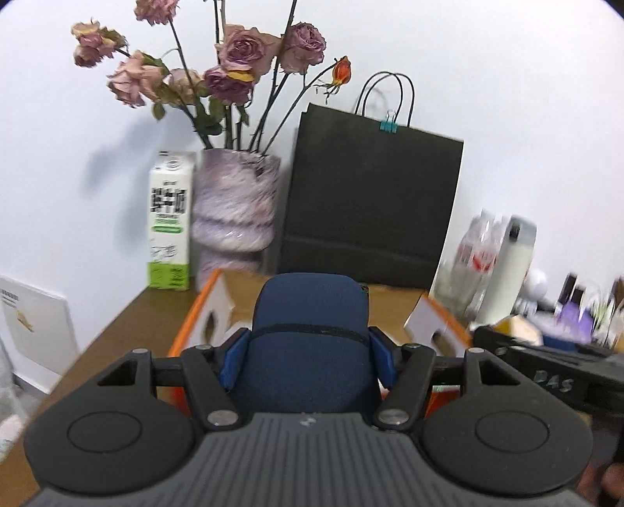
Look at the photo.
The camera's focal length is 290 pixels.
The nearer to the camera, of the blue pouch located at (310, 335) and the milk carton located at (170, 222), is the blue pouch.
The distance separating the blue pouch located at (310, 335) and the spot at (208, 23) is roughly 600 millimeters.
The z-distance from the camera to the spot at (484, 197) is 529 millimeters.
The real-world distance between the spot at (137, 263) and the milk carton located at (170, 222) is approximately 210 millimeters.
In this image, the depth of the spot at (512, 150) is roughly 493 millimeters.
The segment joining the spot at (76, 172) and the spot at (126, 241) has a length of 215 millimeters.
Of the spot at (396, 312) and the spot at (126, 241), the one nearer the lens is the spot at (396, 312).
